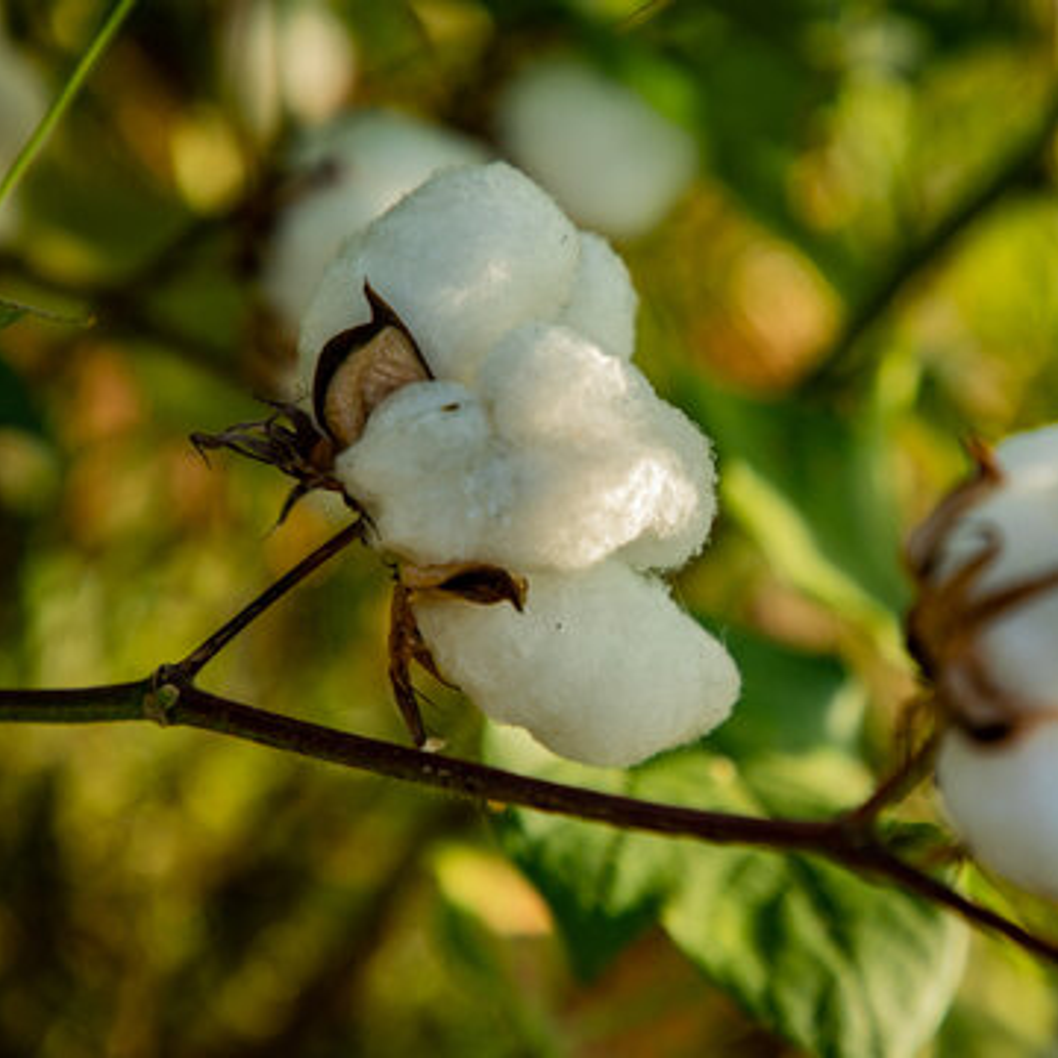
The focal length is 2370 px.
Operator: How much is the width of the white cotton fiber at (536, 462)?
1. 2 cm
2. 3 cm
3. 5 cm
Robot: 2
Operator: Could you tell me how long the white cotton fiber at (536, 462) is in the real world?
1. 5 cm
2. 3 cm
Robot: 1
